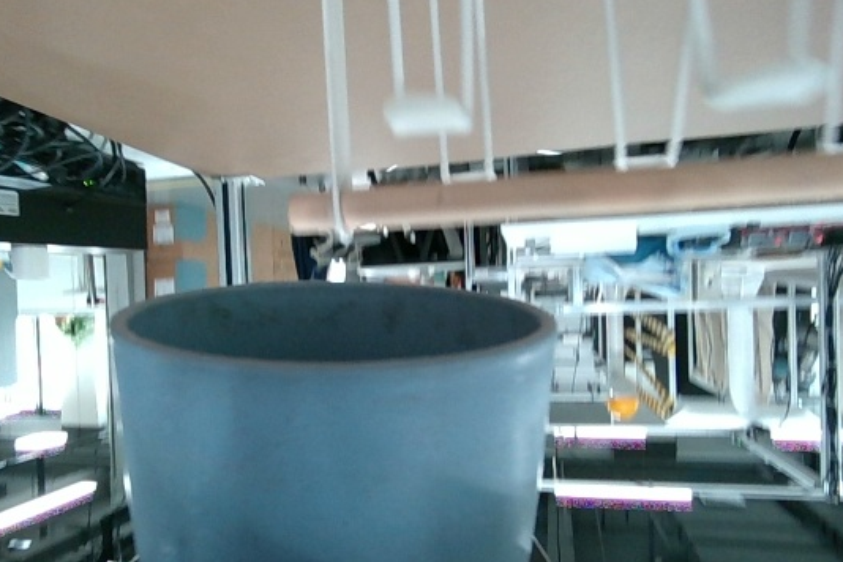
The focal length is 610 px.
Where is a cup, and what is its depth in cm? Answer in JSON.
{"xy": [329, 472], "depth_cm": 7.9}
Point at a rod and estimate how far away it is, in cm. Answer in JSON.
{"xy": [589, 194], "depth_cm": 18.2}
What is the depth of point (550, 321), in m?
0.107
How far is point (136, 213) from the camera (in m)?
0.858
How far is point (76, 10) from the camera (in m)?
0.406
